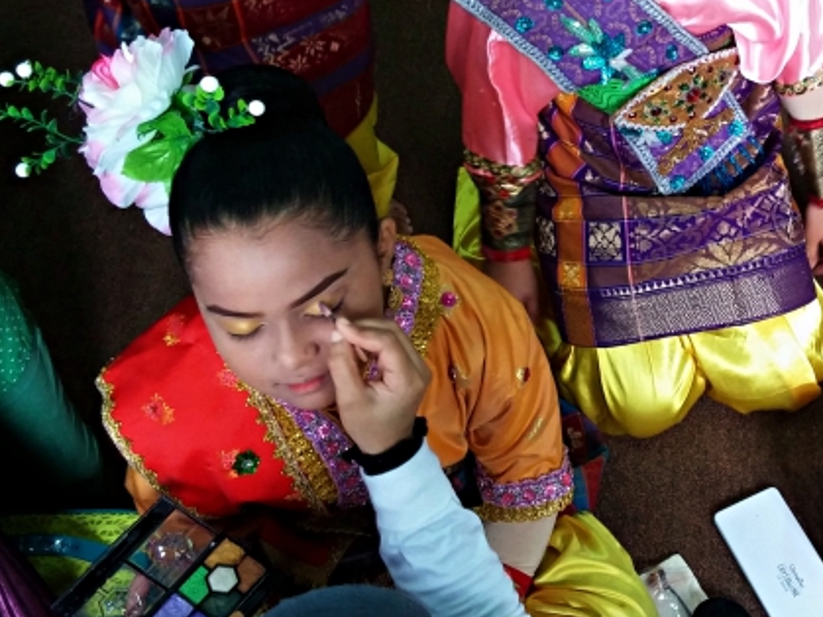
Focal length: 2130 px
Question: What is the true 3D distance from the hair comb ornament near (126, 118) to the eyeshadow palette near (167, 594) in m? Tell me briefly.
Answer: Around 0.36m.

